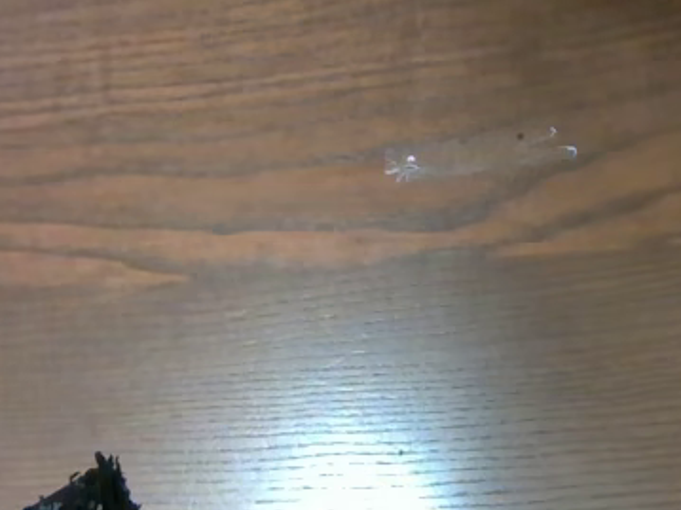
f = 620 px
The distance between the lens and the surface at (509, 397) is 269 millimetres.
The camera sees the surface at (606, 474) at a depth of 261 millimetres.
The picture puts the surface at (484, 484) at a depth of 274 millimetres.
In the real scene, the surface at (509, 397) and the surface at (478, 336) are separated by 31 millimetres, point to point.
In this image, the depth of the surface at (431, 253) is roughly 272 millimetres.
